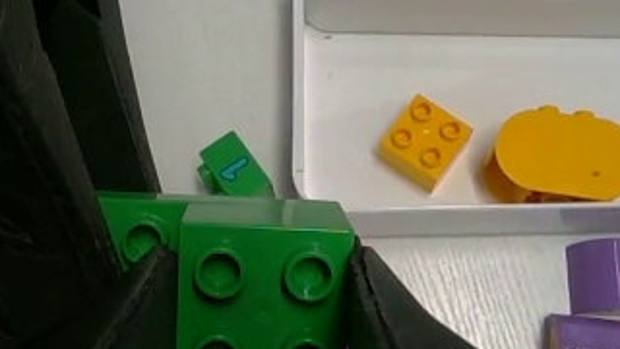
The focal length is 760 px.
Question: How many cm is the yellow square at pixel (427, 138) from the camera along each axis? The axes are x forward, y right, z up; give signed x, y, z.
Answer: [35.0, 6.0, 1.9]

